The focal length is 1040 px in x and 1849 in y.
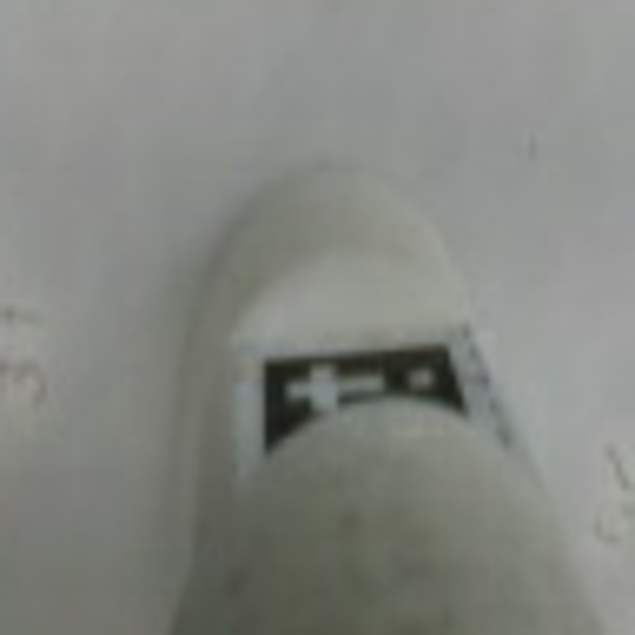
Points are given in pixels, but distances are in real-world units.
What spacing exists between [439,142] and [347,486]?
6.7 cm

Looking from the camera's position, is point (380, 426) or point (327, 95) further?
point (327, 95)

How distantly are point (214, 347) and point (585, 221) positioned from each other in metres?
0.054

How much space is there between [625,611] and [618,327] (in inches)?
1.01

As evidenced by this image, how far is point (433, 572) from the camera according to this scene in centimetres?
7.2

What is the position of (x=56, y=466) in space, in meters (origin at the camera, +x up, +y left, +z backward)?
(-0.012, 0.036, -0.147)

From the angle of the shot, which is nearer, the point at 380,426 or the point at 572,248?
the point at 380,426

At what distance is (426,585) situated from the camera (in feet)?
0.234

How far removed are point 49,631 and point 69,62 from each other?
0.151ft

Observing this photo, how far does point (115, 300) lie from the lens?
0.144 meters

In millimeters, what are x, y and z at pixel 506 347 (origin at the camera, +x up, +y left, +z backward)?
(-2, -27, -149)

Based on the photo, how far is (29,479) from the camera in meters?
0.147

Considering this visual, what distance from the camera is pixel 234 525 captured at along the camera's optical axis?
0.085m

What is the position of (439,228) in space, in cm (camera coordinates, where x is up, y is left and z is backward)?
(0.7, -1.7, -14.6)

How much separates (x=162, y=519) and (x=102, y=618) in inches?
0.48

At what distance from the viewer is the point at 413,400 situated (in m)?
0.095

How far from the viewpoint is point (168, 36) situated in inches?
5.46

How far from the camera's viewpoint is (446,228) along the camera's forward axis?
0.478ft

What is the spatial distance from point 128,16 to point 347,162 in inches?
1.21

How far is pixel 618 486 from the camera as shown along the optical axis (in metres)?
0.154
